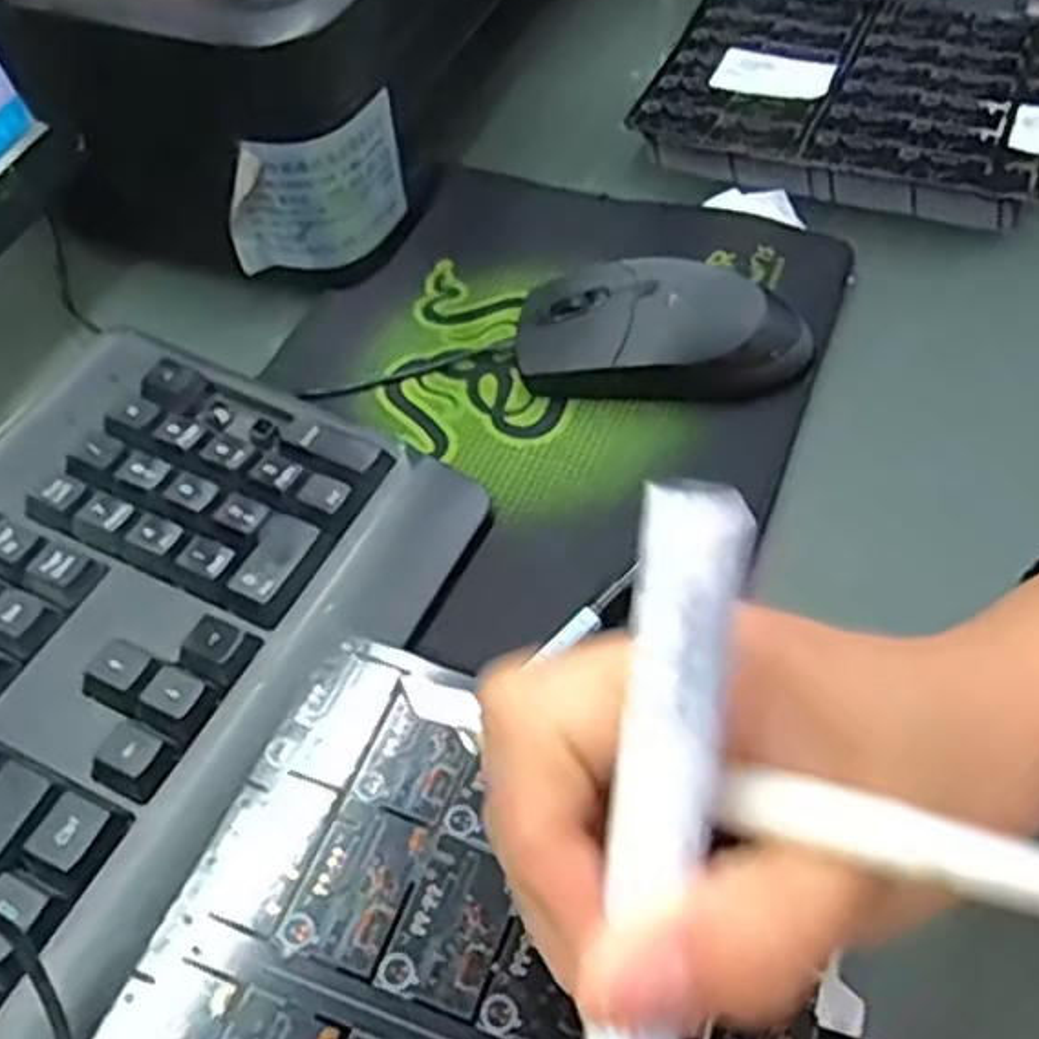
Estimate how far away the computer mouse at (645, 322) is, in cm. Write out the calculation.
Edges: (516, 324), (813, 335)
True size ≈ 11.4 cm
Apparent size = √((813 − 516)² + (335 − 324)²) = 297 px
Focal length ≈ 1090 px
Depth = focal length × true size / apparent size = 1090 × 11.4 / 297 = 41.8 cm
